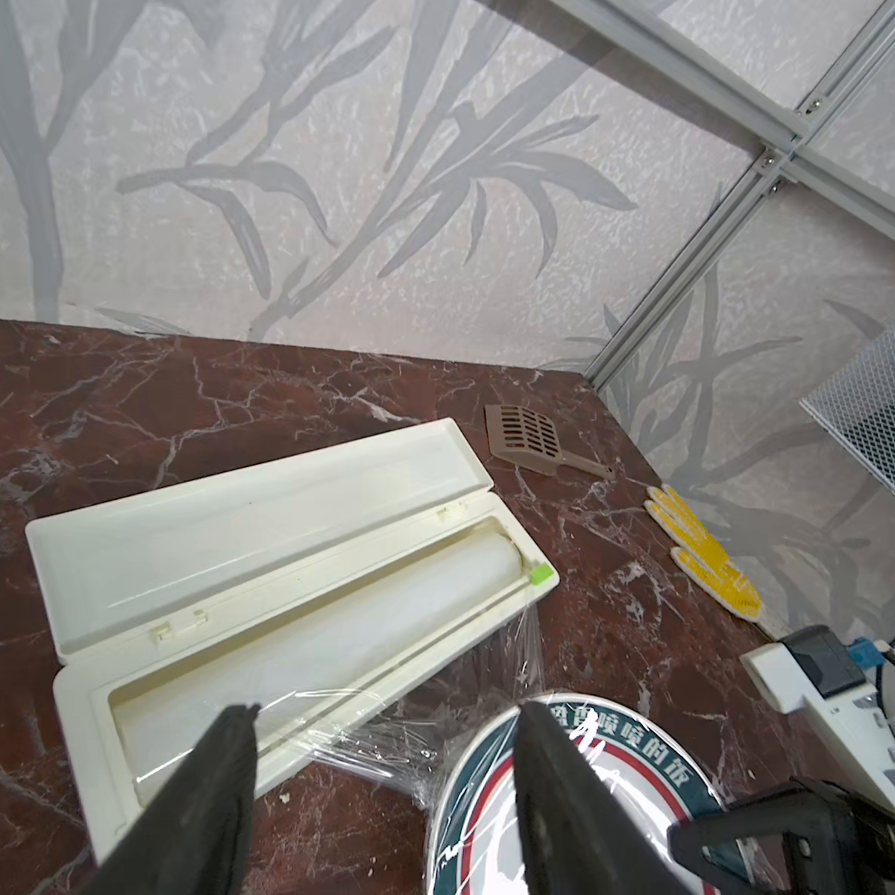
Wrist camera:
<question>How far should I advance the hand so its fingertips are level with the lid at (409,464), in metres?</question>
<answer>0.316</answer>
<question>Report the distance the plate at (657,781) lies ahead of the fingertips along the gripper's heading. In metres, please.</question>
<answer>0.121</answer>
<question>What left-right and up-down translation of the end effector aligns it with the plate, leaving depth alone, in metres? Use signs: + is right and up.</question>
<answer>(0.165, -0.218)</answer>
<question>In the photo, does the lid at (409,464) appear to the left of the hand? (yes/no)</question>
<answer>No.</answer>
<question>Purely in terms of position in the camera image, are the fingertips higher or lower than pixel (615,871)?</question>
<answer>Higher.</answer>
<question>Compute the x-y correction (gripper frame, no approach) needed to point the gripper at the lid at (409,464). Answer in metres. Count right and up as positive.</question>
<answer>(0.022, -0.121)</answer>
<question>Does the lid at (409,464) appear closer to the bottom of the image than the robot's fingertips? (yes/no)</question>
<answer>No.</answer>
